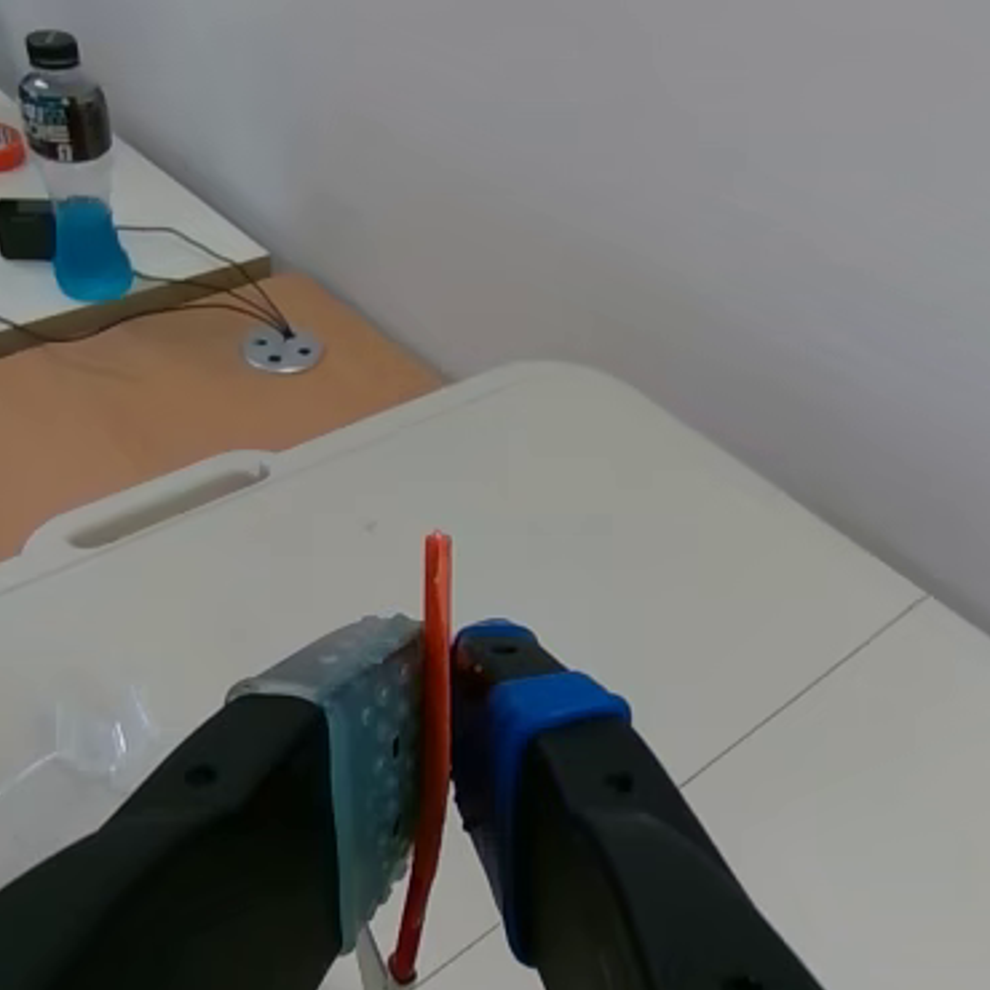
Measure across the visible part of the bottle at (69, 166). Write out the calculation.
True span ≈ 5.9 cm
Endpoints: (42, 171), (111, 159)
Apparent span = √((111 − 42)² + (171 − 159)²) = 70 px
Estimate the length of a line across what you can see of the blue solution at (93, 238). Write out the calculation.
True span ≈ 8.9 cm
Endpoints: (93, 199), (93, 301)
Apparent span = 301 − 199 = 102 px
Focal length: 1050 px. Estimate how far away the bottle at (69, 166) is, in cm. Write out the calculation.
Depth = focal length × true span / apparent span = 1050 × 5.9 / 70 = 88.5 cm
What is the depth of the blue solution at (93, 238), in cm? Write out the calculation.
Depth = focal length × true span / apparent span = 1050 × 8.9 / 102 = 91.6 cm
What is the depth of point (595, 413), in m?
0.604
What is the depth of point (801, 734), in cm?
46.6
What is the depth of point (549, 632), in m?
0.487
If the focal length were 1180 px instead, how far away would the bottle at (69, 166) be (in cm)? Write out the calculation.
Depth = focal length × true span / apparent span = 1180 × 5.9 / 70 = 99.5 cm
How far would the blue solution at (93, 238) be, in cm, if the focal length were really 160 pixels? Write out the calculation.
Depth = focal length × true span / apparent span = 160 × 8.9 / 102 = 14.0 cm
